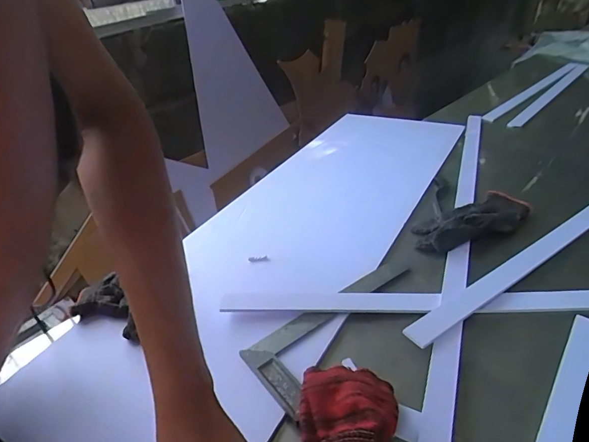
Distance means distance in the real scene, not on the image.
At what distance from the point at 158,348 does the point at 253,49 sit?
1.276 meters

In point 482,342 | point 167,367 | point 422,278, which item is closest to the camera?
point 167,367

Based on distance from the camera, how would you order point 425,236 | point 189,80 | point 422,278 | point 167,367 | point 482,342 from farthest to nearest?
point 189,80 > point 425,236 > point 422,278 > point 482,342 > point 167,367

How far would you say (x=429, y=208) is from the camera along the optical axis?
25.19 inches

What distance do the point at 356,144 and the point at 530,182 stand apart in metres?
0.343

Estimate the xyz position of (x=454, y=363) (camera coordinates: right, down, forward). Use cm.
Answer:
(16.1, 14.4, 41.2)

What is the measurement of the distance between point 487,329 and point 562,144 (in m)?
0.514

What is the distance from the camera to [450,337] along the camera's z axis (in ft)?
1.407

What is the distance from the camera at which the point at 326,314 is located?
0.465m

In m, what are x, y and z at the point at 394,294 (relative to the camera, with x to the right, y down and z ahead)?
(0.118, 0.087, 0.483)

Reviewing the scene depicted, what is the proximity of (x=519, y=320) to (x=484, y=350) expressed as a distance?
0.060 metres

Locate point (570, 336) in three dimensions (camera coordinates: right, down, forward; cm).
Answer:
(28.3, 11.9, 42.3)

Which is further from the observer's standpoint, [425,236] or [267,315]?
[425,236]

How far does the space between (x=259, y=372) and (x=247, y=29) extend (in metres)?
1.222

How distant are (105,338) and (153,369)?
210mm

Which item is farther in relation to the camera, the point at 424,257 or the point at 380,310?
the point at 424,257

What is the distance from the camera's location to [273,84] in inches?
56.67

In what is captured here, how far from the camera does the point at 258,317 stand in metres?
0.464

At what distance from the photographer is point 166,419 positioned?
0.862 feet

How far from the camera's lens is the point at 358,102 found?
1398 millimetres

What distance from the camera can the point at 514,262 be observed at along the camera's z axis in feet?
1.669

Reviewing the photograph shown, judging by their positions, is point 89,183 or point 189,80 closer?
point 89,183

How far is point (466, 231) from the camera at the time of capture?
0.547 m
